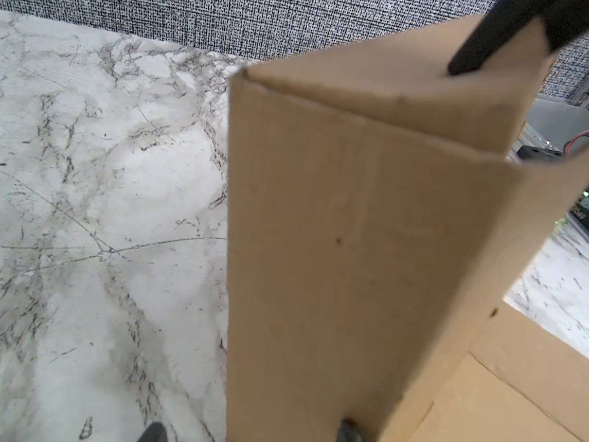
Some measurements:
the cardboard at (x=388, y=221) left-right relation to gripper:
right
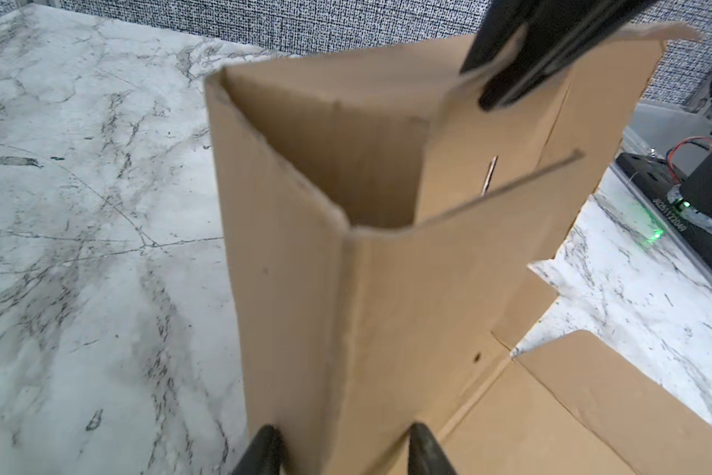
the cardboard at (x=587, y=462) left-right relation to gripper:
right
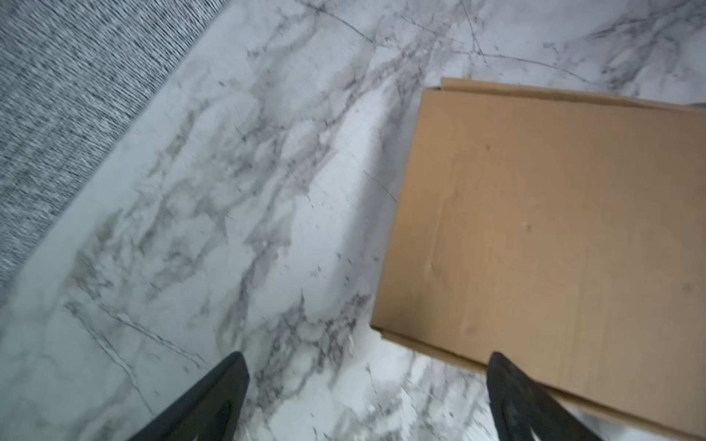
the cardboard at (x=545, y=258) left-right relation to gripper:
right
